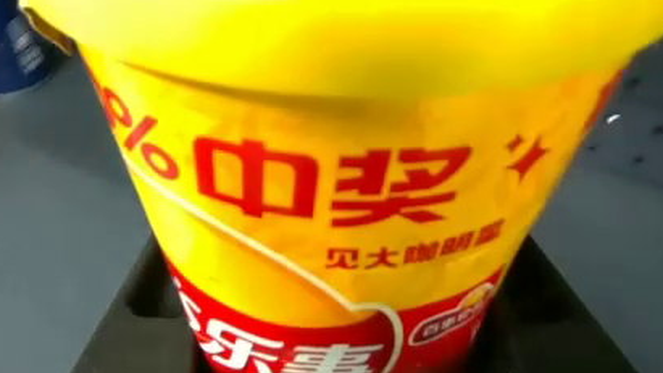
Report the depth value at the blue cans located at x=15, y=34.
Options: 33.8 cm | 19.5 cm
33.8 cm
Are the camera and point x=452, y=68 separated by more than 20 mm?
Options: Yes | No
Yes
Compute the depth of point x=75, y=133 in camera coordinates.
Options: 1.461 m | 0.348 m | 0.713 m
0.348 m
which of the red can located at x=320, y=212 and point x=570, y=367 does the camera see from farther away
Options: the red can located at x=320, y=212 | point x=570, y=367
point x=570, y=367
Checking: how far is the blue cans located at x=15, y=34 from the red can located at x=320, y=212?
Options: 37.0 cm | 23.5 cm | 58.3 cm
37.0 cm
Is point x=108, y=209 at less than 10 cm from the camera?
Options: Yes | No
No
